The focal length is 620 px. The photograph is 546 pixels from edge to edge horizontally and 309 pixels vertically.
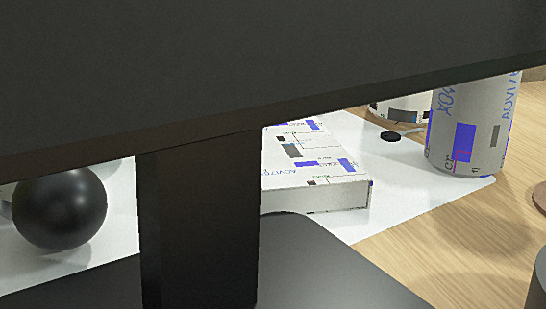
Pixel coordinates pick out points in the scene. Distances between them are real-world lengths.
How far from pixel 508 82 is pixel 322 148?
152 mm

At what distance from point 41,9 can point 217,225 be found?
0.135 m

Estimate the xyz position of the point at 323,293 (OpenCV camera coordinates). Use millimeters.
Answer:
(28, 78, 349)

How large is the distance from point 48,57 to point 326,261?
0.718 feet

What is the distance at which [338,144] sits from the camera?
0.504 metres

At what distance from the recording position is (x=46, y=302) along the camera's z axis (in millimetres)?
334

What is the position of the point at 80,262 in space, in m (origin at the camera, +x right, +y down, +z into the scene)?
(-0.118, 0.066, 0.385)

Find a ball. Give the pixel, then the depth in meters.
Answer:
(60, 208), 0.364 meters

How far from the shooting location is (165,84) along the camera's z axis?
24.7 centimetres

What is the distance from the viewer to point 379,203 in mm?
466

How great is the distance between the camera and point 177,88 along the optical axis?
0.821ft

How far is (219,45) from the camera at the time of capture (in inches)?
10.00

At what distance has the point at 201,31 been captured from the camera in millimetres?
247

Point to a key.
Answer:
(399, 134)

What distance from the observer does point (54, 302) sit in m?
0.334

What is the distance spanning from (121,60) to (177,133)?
4.1cm
